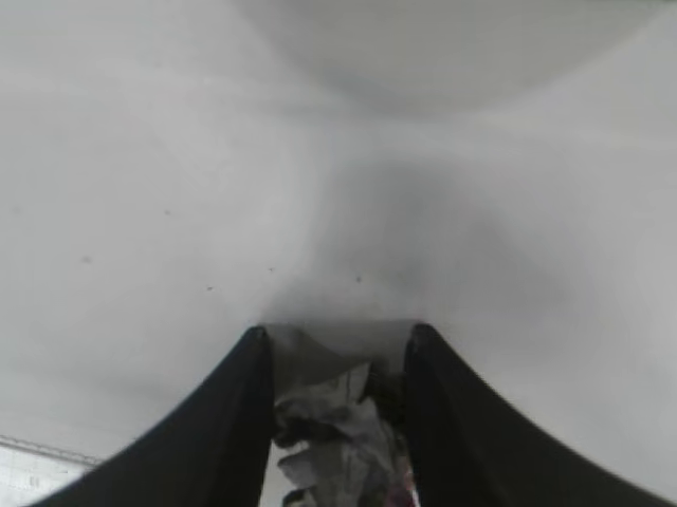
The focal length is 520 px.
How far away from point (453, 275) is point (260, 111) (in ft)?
0.176

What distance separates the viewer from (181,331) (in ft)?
0.385

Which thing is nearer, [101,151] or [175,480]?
[175,480]

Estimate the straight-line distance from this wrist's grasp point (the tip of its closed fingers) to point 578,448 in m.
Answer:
0.062

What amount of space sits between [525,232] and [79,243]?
0.313 ft

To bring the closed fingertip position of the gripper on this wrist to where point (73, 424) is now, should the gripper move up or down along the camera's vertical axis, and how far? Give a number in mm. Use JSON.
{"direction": "down", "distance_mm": 19}

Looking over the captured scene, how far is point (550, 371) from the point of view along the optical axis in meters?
0.118

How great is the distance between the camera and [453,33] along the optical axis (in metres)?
0.101

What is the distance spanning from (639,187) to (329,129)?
2.56 inches

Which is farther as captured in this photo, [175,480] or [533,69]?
[533,69]

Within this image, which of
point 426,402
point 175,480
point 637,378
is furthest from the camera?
point 637,378

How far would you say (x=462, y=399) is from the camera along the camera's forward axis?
0.086m

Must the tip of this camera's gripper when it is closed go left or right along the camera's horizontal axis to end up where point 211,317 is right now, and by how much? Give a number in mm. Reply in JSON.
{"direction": "left", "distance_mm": 28}

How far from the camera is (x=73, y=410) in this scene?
0.122 m

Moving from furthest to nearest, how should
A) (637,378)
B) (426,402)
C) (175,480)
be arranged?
(637,378) → (426,402) → (175,480)

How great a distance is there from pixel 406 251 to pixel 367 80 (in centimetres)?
3.7

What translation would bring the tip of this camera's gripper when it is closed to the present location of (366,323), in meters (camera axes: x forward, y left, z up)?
(-0.005, -0.007, 0.005)

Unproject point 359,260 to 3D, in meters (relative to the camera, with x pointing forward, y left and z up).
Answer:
(0.113, -0.004, -0.006)

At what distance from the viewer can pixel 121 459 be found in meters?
0.070

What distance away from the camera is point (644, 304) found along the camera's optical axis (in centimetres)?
11.4

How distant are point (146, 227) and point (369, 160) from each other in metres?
0.050

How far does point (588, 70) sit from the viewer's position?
4.03 inches

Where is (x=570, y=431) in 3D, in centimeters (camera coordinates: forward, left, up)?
(12.2, -5.4, -4.6)

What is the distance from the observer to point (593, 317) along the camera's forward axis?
115 millimetres

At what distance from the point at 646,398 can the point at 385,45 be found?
0.098 metres

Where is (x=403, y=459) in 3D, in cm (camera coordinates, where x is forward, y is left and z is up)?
(11.0, -1.3, -4.8)
